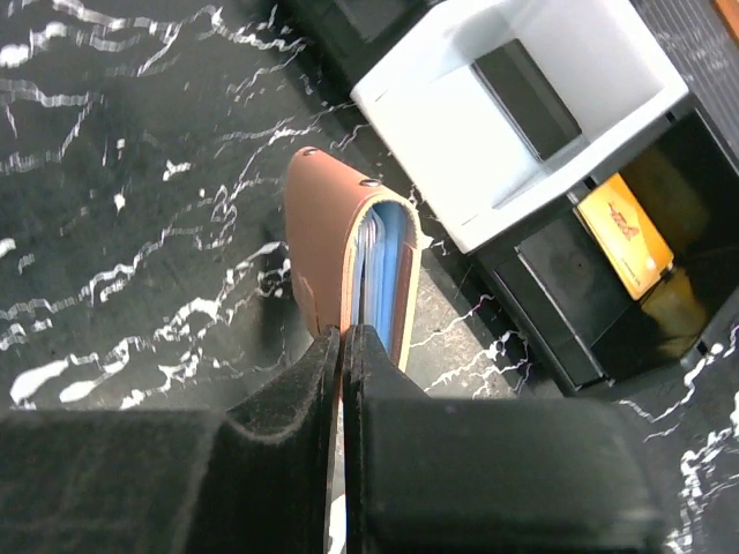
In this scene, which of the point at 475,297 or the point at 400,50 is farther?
the point at 475,297

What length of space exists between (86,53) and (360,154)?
167mm

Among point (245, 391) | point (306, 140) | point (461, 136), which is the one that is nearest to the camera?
point (245, 391)

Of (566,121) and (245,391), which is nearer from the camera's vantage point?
(245,391)

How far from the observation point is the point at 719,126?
41.8 cm

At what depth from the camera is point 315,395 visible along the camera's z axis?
87 millimetres

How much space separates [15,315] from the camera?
0.218m

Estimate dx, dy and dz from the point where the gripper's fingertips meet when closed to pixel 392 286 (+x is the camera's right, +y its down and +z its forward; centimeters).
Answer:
(1.5, -1.5, 0.4)

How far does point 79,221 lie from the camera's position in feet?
0.773

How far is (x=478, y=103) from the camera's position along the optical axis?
1.087ft

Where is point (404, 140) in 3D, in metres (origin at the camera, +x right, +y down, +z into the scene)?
(0.020, -0.083, 0.268)

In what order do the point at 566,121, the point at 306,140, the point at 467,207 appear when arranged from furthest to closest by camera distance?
the point at 566,121 → the point at 306,140 → the point at 467,207

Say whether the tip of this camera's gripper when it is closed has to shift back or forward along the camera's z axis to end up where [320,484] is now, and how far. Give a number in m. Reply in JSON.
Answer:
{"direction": "back", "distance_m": 0.056}

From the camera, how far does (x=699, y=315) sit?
27.2 cm

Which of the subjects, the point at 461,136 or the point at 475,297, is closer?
the point at 475,297

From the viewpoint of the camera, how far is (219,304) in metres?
0.249

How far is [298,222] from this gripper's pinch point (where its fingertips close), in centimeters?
5.1

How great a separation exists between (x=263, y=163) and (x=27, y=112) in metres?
0.125

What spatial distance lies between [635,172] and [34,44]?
0.402 meters

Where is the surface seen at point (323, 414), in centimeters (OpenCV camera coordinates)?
(-1.0, 2.9, 9.9)

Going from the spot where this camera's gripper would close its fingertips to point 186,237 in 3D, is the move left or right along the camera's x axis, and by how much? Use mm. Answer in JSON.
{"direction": "left", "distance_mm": 94}

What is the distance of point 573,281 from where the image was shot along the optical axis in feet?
1.070

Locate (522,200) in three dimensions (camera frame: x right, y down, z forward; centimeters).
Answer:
(8.5, -4.5, 25.3)

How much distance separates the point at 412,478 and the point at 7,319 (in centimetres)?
25.7

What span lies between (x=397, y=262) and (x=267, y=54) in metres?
0.211

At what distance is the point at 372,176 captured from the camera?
11.61 inches

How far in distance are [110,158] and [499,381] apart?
0.872 ft
